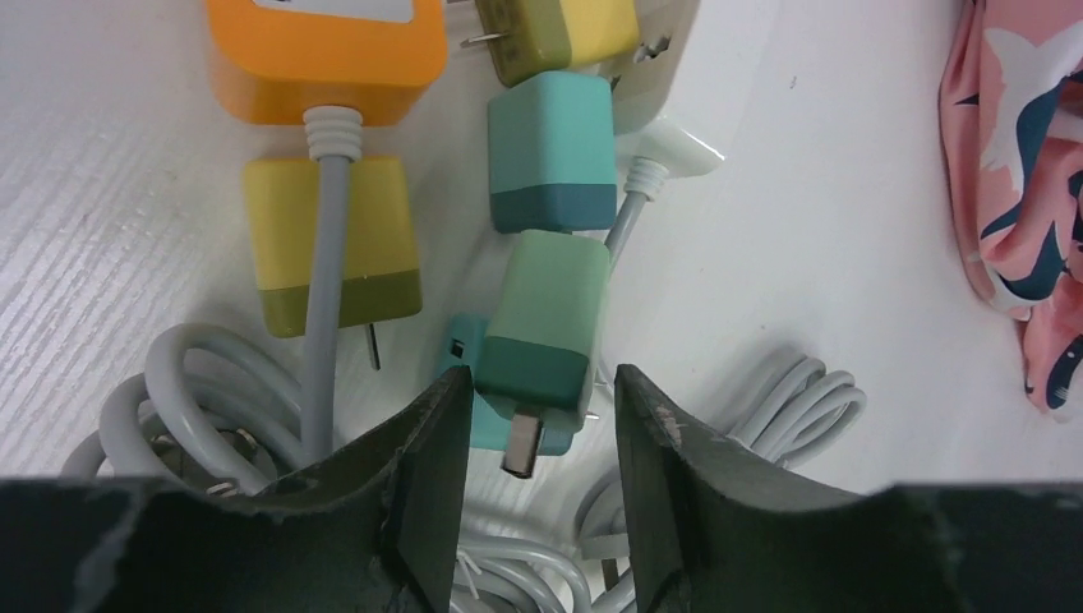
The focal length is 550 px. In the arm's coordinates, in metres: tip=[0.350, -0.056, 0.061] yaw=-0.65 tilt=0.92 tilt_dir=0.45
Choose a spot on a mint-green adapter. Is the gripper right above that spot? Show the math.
Mint-green adapter: pixel (549, 300)
Where the gripper would land: (543, 377)
Offset right in the picture ~ -0.002 m
Offset up in the picture ~ 0.021 m
Picture right, in the arm's axes = (cos(yaw), sin(yaw)) = (cos(-0.65), sin(-0.65)) = (0.796, -0.605)
Picture up, in the arm's axes = (-sin(yaw), cos(yaw)) = (0.605, 0.796)
Move = offset right * picture right + offset up * picture up = -0.002 * (0.796, -0.605) + 0.021 * (0.605, 0.796) = (0.011, 0.018) m
Goal = tip + move = (0.350, -0.056) + (0.011, 0.018) = (0.361, -0.038) m
Distance to move = sqrt(0.011**2 + 0.018**2) = 0.021 m
Lined up (within 0.02 m)? 0.021 >= 0.02, so no
